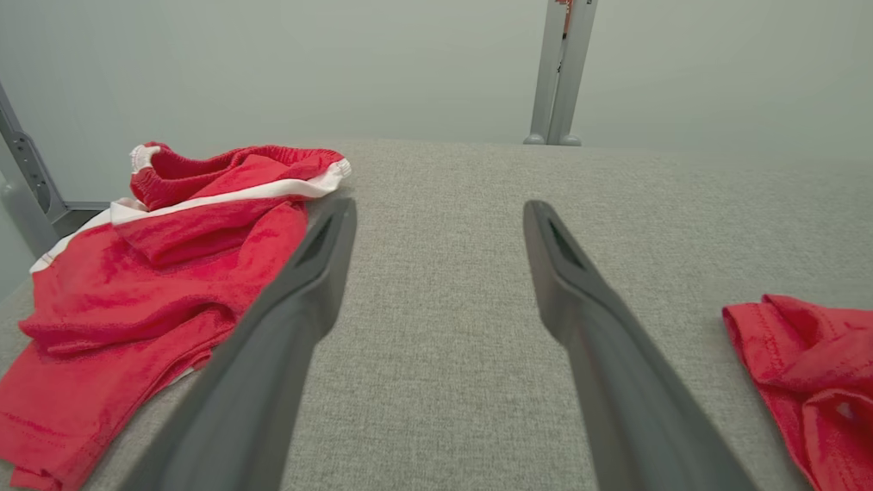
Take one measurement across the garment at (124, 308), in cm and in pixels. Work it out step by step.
Actual size ≈ 24.1 cm
Edges: (2, 458), (256, 147)
Apparent size = √((256 − 2)² + (458 − 147)²) = 402 px
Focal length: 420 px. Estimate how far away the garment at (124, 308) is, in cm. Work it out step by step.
Depth = focal length × actual size / apparent size = 420 × 24.1 / 402 = 25.2 cm
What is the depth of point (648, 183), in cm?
37.0
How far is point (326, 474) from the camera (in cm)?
17.7
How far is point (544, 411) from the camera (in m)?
0.196
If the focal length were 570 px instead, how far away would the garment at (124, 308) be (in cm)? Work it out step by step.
Depth = focal length × actual size / apparent size = 570 × 24.1 / 402 = 34.2 cm
